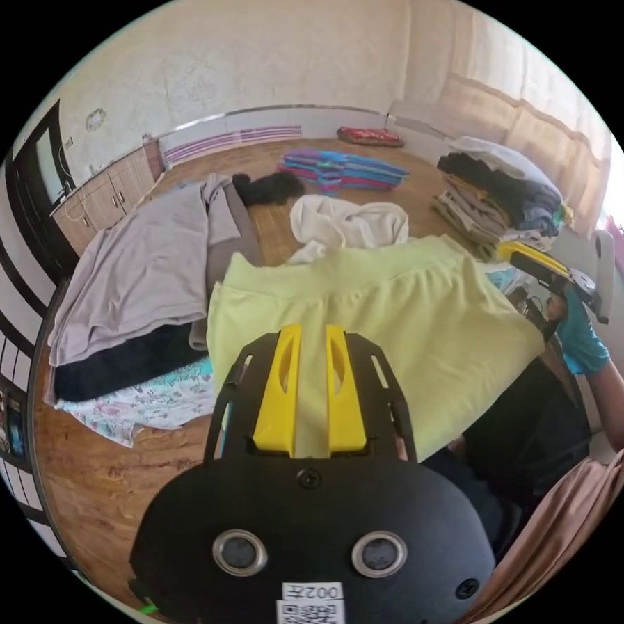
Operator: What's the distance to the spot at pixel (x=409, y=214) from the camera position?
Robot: 21.5 inches
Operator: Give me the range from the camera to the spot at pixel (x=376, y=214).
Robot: 18.0 inches
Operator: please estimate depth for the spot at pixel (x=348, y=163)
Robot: 22.0 inches
